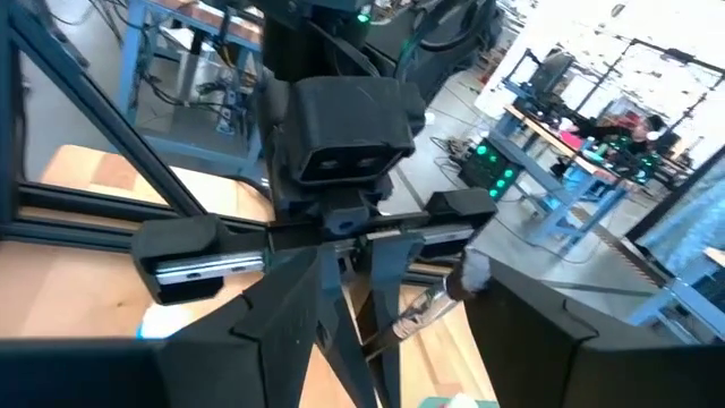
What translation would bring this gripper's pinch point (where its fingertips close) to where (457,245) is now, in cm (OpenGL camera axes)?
(5.0, -0.9, -12.2)

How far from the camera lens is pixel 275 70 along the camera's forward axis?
202 millimetres

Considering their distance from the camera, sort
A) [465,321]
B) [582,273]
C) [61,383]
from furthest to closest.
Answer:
[582,273]
[465,321]
[61,383]

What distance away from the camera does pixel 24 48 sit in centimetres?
27.8

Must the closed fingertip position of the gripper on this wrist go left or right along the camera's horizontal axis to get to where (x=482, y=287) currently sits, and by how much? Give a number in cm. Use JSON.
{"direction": "right", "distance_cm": 1.9}

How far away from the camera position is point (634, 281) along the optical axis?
3685 mm

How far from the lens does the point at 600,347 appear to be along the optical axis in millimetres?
56

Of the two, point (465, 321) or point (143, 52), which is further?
point (143, 52)

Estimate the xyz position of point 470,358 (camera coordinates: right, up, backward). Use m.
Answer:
(0.161, -0.230, -0.535)

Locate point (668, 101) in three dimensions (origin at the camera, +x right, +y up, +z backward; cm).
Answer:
(277.0, 89.4, -327.5)

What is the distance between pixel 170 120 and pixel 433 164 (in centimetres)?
249.4

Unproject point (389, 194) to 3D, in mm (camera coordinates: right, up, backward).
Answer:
(15, 4, -197)

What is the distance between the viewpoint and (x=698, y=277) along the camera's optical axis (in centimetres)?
254.0

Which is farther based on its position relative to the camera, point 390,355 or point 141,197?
point 141,197

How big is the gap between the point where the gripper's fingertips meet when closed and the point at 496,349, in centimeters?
3.6

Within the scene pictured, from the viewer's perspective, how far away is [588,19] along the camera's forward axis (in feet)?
13.13

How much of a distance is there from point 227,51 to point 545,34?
144.75 inches

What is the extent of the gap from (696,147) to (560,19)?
195.4 centimetres

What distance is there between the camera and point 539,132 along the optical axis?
3.39 m

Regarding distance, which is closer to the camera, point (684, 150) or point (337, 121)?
point (337, 121)

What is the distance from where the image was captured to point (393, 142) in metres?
0.15

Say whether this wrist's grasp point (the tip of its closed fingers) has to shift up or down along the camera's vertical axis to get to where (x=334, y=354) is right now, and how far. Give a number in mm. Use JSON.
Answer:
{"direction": "down", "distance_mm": 49}

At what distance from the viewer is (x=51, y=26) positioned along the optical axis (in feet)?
0.92

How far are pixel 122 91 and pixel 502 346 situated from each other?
5.698 ft

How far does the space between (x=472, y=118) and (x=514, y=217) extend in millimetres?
1680

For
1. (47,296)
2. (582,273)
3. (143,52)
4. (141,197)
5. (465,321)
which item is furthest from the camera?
(582,273)

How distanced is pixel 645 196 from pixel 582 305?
5.78m
